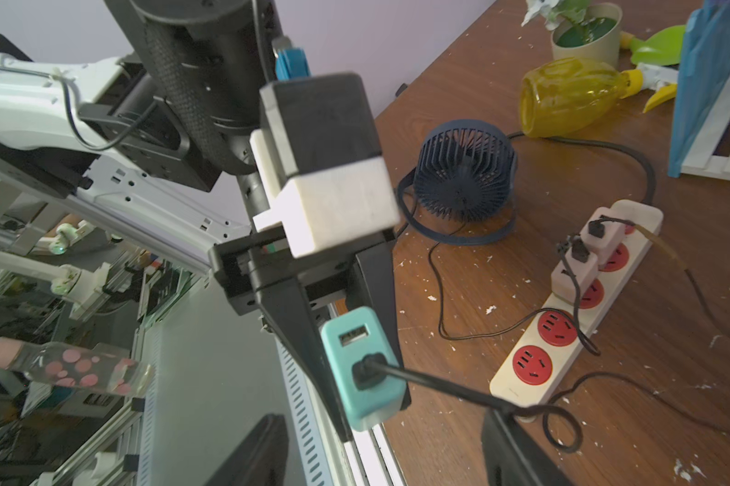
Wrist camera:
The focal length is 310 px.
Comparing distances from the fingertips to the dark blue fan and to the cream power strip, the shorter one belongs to the cream power strip.
